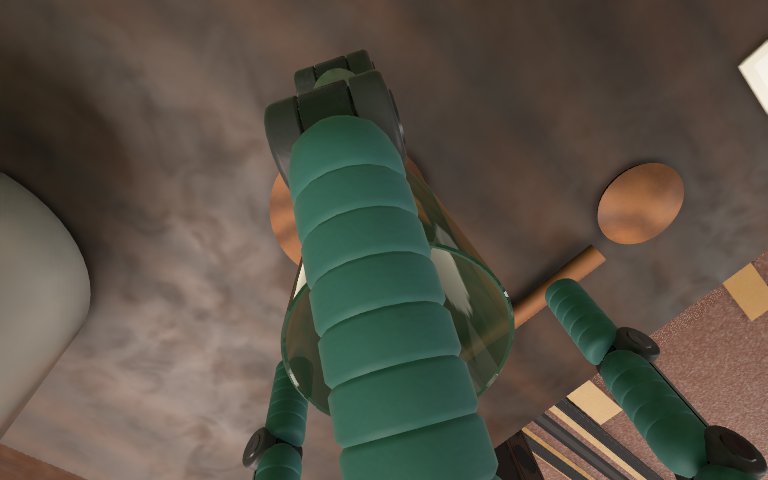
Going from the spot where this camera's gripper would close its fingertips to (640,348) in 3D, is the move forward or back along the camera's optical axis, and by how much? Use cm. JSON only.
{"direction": "back", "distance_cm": 2.9}

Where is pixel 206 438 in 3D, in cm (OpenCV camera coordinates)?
(-14.3, 16.0, 34.6)

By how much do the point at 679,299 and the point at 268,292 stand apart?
1.007 feet

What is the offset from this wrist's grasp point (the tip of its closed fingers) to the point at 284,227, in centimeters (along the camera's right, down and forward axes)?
(-7.0, -1.8, 9.3)

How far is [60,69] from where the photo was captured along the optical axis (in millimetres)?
224

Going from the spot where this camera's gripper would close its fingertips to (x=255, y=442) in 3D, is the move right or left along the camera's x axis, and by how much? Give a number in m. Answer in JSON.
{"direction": "left", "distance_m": 0.056}

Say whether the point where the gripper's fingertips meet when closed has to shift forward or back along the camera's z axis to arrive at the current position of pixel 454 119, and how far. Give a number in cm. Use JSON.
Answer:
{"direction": "forward", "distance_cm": 7.8}

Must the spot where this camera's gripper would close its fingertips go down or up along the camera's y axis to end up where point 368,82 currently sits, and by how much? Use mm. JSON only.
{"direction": "up", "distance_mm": 32}

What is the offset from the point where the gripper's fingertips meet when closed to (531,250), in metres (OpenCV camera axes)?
(0.094, -0.003, 0.122)

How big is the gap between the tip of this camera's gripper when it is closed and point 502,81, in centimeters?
13.8

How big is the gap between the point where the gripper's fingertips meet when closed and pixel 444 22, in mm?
141

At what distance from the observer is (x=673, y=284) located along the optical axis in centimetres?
32.2

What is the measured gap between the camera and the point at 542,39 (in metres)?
0.24

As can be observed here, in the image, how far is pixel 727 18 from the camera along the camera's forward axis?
243 mm

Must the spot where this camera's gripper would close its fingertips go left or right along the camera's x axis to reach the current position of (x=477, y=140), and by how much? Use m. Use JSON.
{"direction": "right", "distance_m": 0.049}

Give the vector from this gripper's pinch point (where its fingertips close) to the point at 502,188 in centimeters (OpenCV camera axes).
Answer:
(6.8, -4.4, 10.0)

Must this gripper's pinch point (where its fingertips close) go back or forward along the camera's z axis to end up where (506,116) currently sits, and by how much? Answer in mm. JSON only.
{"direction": "forward", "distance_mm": 80}

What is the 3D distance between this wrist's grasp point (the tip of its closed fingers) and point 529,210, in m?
0.14

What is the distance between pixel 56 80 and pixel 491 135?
0.24m

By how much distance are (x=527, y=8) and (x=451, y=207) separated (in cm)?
11.9
